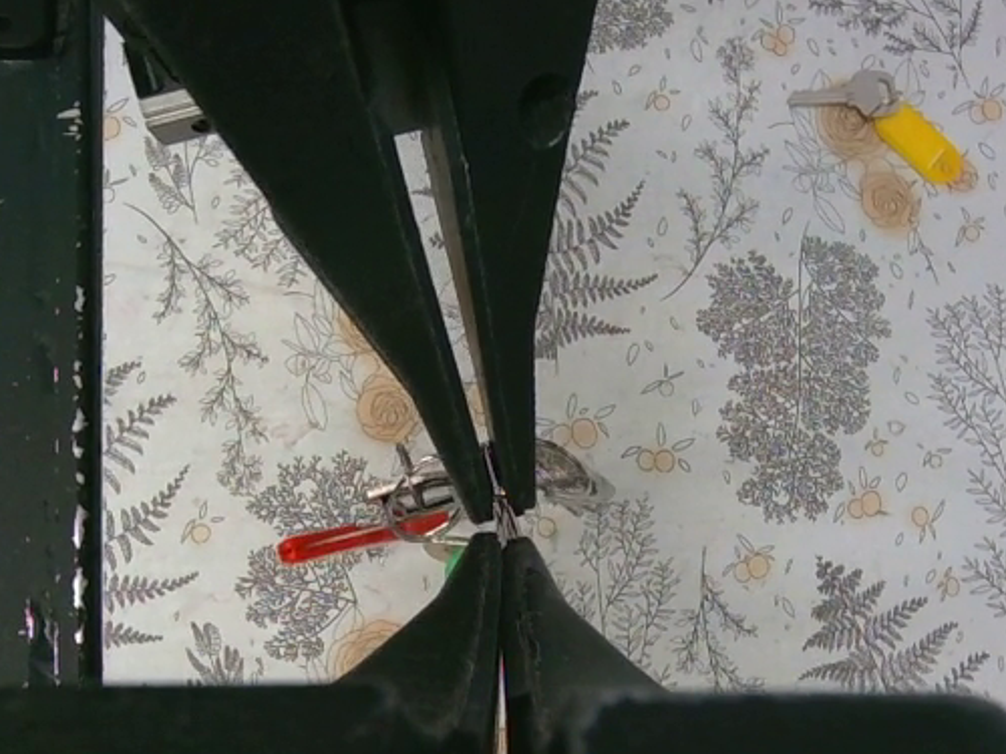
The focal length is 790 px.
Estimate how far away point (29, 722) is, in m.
0.03
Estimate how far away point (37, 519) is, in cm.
30.4
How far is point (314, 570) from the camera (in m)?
0.32
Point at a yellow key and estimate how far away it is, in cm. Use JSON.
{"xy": [906, 129], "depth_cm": 35.9}
